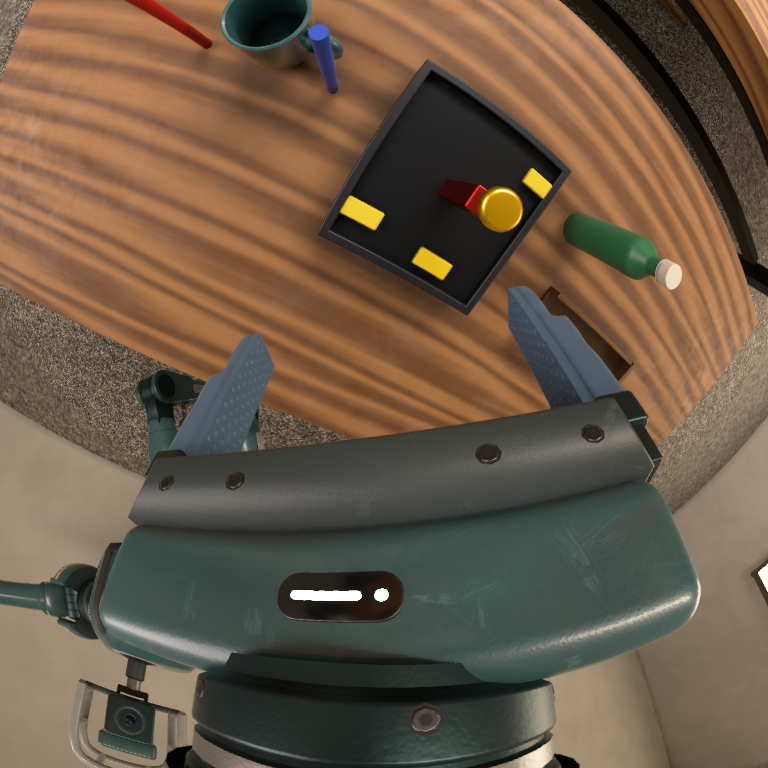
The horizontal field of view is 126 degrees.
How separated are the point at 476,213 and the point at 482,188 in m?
0.021

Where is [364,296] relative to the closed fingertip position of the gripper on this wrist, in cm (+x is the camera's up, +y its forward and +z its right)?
(8.3, 26.8, -2.3)

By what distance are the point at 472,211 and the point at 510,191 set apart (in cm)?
4.7

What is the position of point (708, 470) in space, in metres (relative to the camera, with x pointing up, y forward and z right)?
(-0.933, 2.523, 3.502)

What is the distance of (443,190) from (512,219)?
121mm

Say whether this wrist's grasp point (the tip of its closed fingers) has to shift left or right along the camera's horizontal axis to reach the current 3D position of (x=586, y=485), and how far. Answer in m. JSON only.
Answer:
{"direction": "right", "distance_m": 0.034}

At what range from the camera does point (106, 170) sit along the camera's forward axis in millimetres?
273

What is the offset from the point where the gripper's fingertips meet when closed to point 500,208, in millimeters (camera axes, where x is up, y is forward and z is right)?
(91, 50, 77)

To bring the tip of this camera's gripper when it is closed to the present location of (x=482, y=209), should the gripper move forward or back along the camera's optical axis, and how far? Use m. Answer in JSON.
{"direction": "forward", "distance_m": 0.051}

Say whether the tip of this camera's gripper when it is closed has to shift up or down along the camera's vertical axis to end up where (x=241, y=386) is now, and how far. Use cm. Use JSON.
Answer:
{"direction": "down", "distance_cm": 2.6}

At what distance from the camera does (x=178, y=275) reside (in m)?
0.372

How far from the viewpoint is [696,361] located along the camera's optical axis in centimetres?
53.7

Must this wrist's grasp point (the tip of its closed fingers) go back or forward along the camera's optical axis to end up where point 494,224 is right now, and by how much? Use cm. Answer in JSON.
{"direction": "forward", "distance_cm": 5.6}

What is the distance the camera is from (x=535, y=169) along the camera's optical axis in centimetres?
29.6

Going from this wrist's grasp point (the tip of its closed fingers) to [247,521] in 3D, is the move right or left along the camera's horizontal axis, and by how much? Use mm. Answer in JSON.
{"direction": "left", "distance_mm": 25}

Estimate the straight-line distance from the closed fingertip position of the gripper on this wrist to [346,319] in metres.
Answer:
0.294

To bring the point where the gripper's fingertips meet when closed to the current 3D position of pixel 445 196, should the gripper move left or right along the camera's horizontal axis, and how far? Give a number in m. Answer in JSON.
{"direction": "right", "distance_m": 0.056}

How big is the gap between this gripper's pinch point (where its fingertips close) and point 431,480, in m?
0.102

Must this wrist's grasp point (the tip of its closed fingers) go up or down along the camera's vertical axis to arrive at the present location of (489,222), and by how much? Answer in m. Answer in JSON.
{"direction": "up", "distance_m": 0.082}

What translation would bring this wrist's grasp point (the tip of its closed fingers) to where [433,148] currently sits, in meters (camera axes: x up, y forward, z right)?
(0.204, 0.132, 0.048)
